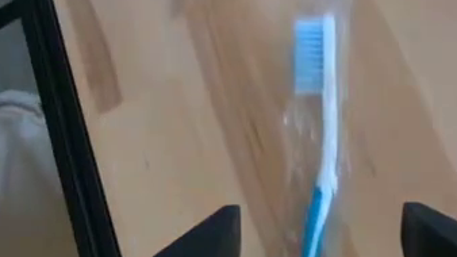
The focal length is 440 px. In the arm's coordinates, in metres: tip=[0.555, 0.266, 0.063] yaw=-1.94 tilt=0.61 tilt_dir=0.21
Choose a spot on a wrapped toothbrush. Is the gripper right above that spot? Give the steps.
Wrapped toothbrush: pixel (313, 204)
Going straight down, the gripper lands at: (369, 222)
Offset right in the picture ≈ -0.021 m
Offset up in the picture ≈ 0.006 m
Picture right, in the arm's axes = (cos(yaw), sin(yaw)) = (cos(-1.94), sin(-1.94)) = (-0.361, -0.933)
Picture up, in the arm's axes = (-sin(yaw), cos(yaw)) = (0.933, -0.361)
Move = offset right * picture right + offset up * picture up = -0.021 * (-0.361, -0.933) + 0.006 * (0.933, -0.361) = (0.013, 0.017) m
Target = tip + move = (0.555, 0.266) + (0.013, 0.017) = (0.568, 0.283) m
Length of the move = sqrt(0.013^2 + 0.017^2) = 0.021 m
Lined up (within 0.02 m)? 0.021 >= 0.02, so no
